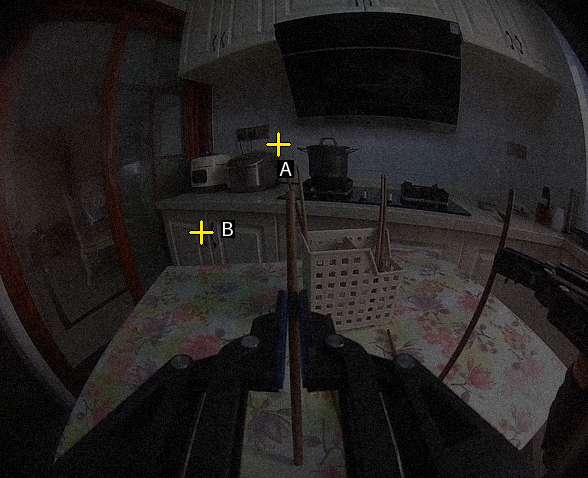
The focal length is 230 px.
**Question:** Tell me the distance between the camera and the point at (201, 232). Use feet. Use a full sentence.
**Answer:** In camera coordinates, the point at (201, 232) has a depth of 3.6 feet.

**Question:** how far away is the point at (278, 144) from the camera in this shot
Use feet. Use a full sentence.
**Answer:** Seen from the camera, the point at (278, 144) lies at a depth of 4.5 feet.

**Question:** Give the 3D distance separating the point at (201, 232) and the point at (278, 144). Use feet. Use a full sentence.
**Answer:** In the real scene, the point at (201, 232) and the point at (278, 144) are separated by 2.5 feet, point to point.

